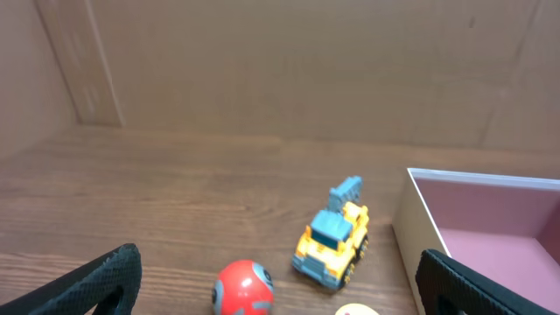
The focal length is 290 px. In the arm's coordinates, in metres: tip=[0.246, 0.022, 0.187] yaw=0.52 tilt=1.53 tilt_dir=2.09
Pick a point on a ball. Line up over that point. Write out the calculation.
Ball: at (243, 287)
Spot straight below the gripper: below the image
Gap right in the image ~ -0.025 m
Gap up in the image ~ 0.096 m
Image right, in the arm's axes = (cos(yaw), sin(yaw)) = (cos(0.52), sin(0.52)) = (0.868, 0.497)
Image up, in the arm's axes = (-sin(yaw), cos(yaw)) = (-0.497, 0.868)
Move = gap right * image right + gap up * image up = -0.025 * (0.868, 0.497) + 0.096 * (-0.497, 0.868) = (-0.069, 0.071) m
New position = tip + move = (0.246, 0.022) + (-0.069, 0.071) = (0.177, 0.093) m
Length of the move = sqrt((-0.069)**2 + 0.071**2) = 0.099 m
Already lined up (within 0.02 m)? 0.099 >= 0.02, so no
